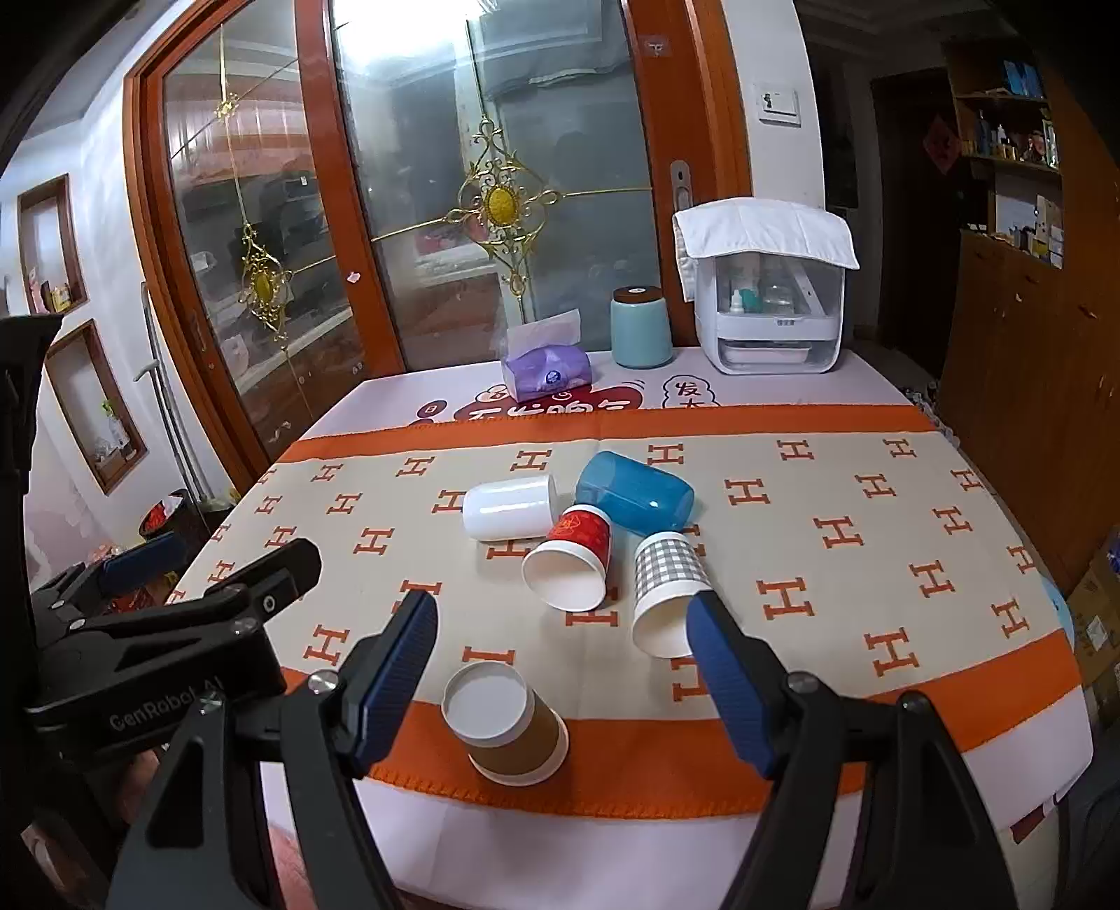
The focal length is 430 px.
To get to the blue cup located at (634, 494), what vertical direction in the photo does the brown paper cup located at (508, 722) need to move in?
Up.
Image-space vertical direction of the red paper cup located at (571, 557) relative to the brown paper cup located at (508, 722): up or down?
Up.
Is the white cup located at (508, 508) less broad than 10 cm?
Yes.
